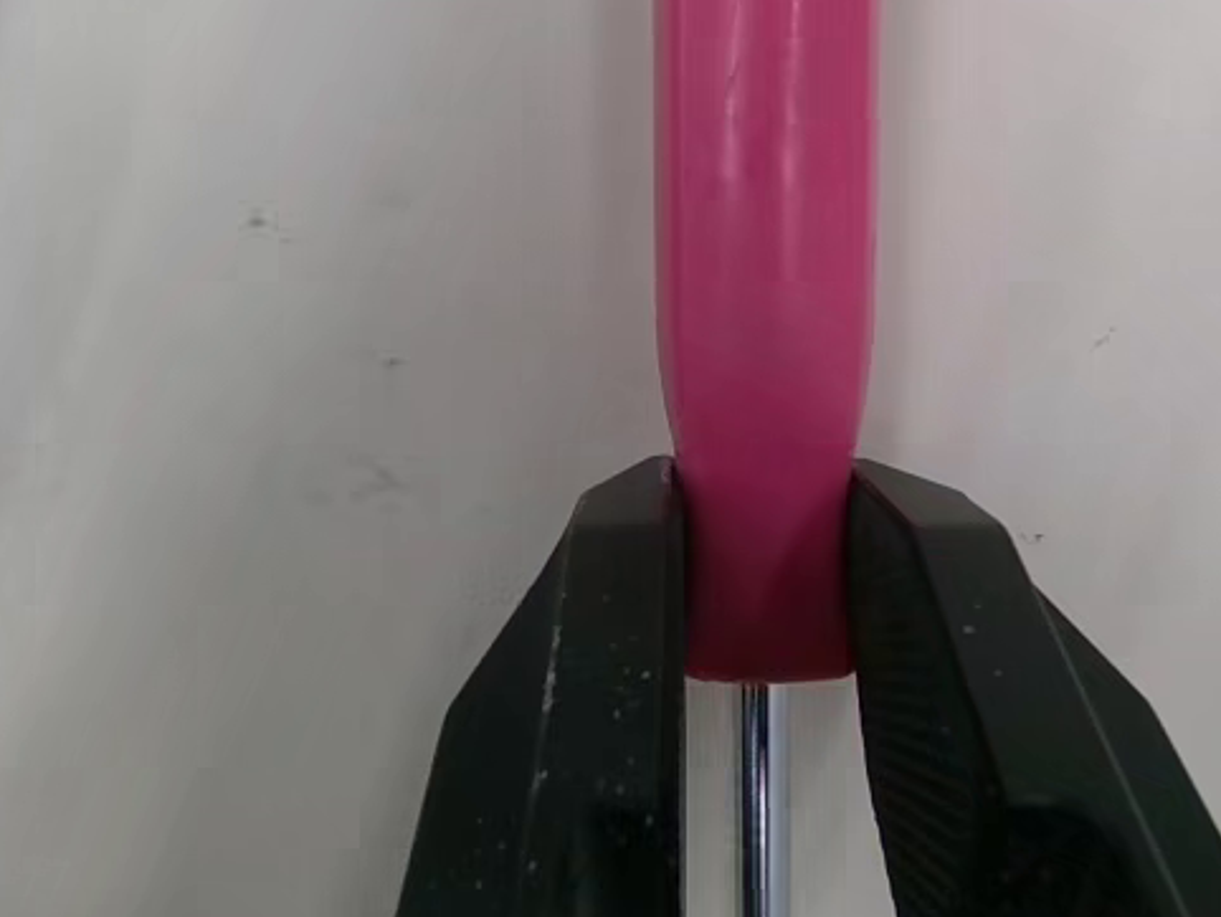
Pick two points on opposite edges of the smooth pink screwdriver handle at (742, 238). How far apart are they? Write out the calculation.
Actual span: about 1.9 cm
Opposite edges: (659, 238), (872, 238)
Span in pixels = 872 - 659 = 213 px
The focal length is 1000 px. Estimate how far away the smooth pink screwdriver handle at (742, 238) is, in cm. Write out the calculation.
Distance = focal length * actual span / span in pixels = 1000 * 1.9 / 213 = 8.9 cm
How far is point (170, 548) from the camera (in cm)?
11.3
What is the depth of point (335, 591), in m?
0.113
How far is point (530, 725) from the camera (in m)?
0.062
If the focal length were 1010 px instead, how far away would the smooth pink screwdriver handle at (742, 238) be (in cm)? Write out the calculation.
Distance = focal length * actual span / span in pixels = 1010 * 1.9 / 213 = 9.0 cm
